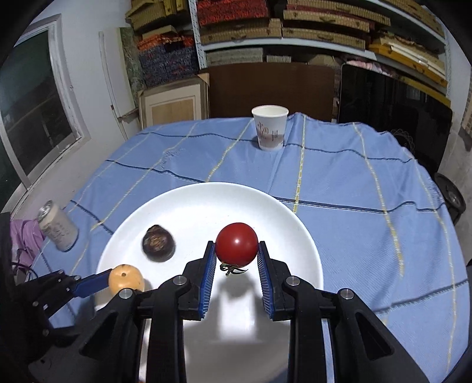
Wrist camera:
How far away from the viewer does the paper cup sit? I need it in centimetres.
30.7
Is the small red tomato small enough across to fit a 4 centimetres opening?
Yes
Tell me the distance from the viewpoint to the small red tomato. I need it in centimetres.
10.9
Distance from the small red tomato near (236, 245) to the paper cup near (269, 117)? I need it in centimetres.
27.5
